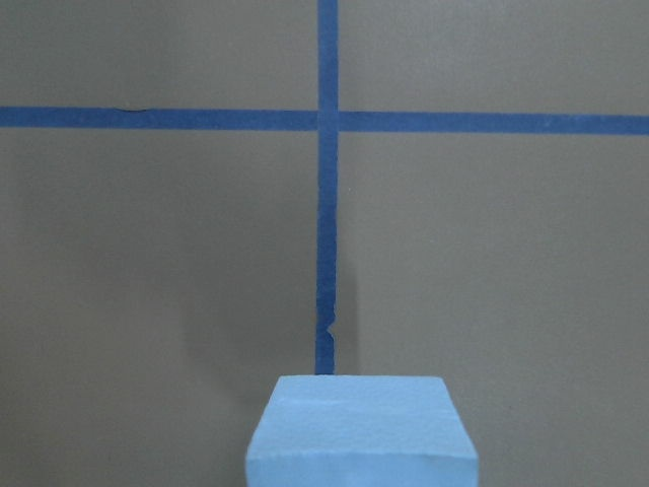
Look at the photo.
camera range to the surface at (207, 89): 0.227 meters
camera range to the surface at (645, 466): 0.244 meters
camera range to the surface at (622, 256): 0.237 meters
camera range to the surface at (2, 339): 0.234 meters
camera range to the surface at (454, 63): 0.229 meters
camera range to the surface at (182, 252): 0.233 meters
